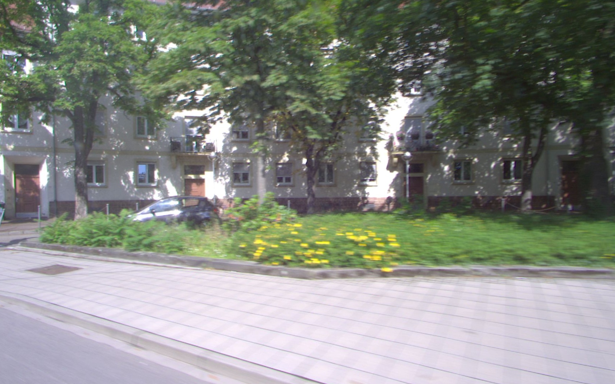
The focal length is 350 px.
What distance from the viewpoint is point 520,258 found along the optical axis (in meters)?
5.72

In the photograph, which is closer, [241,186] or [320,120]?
[320,120]

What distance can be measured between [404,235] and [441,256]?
2.58 feet

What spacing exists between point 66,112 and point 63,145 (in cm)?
424

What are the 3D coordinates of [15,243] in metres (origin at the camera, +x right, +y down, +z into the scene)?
(-9.82, 1.66, 11.44)

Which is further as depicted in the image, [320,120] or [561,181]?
[561,181]

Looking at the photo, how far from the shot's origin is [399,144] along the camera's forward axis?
82.1ft

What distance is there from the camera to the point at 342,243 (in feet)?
19.6

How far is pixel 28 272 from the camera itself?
274 inches

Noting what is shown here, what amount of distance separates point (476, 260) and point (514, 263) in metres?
0.52

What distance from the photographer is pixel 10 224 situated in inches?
666

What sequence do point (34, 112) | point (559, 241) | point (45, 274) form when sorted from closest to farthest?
point (559, 241), point (45, 274), point (34, 112)

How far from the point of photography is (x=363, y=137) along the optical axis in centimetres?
2543

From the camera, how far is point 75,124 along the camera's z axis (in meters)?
17.6

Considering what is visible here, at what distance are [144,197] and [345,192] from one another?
44.7 ft

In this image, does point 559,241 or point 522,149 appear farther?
point 522,149

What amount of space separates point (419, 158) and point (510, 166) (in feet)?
27.8

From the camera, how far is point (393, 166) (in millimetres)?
25010

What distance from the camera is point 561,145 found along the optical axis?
894 inches

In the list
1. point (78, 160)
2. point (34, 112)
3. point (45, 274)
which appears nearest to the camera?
point (45, 274)

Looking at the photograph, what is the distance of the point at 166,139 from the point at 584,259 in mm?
22653

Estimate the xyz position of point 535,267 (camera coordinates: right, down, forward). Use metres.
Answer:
(3.49, 1.11, 5.53)

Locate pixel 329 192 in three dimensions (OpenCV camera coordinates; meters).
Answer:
(1.60, 0.01, 25.28)
